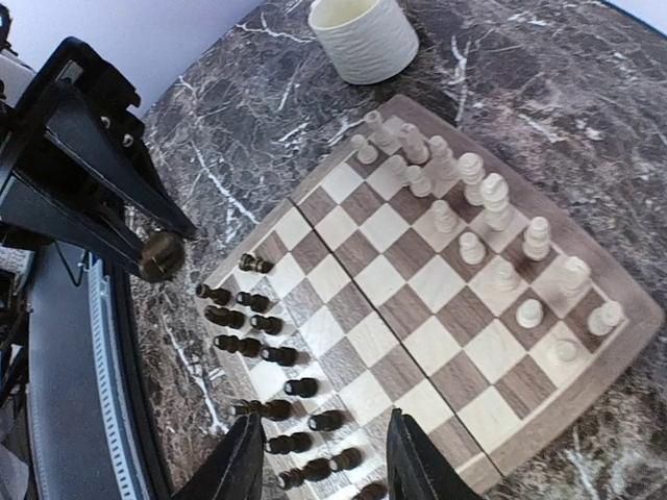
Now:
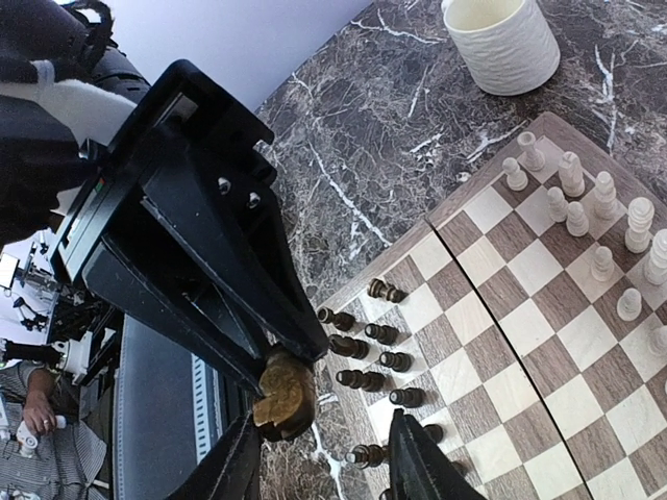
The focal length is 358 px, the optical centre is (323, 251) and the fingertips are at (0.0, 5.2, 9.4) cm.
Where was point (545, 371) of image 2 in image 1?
[401, 316]
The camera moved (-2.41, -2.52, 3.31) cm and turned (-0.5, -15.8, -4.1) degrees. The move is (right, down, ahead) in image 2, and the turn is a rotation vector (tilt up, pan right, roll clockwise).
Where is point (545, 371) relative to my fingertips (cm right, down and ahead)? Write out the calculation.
In image 1: (401, 316)
Lens distortion: too large to triangulate
Estimated depth ≈ 18.3 cm
Right of the camera ≈ 13.7 cm
Down from the camera ≈ 7.4 cm
From the fingertips = (right, down, depth) - fingertips = (13.7, 7.4, 18.3) - (0.0, 5.2, 9.4) = (13.7, 2.2, 8.9) cm
Between the fingers? no
